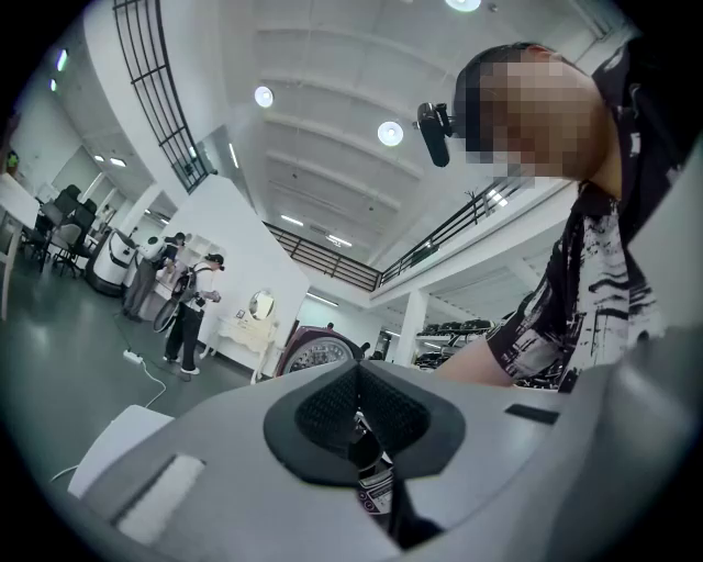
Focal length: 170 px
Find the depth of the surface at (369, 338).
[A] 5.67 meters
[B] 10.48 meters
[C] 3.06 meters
[A]

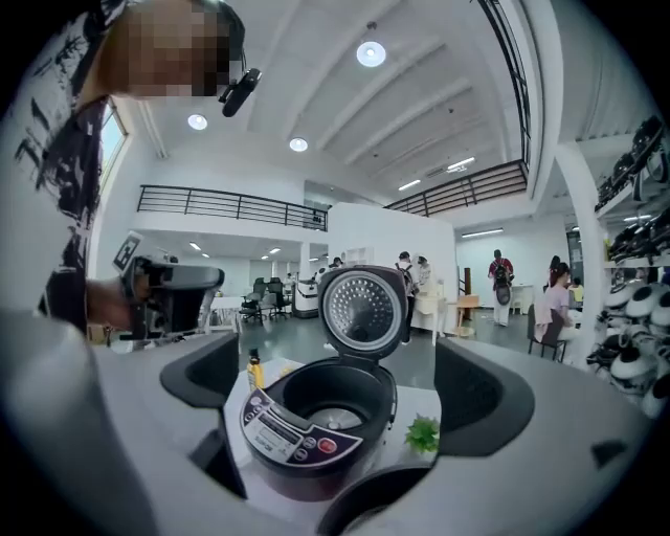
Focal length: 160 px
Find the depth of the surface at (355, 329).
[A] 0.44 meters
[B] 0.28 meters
[A]

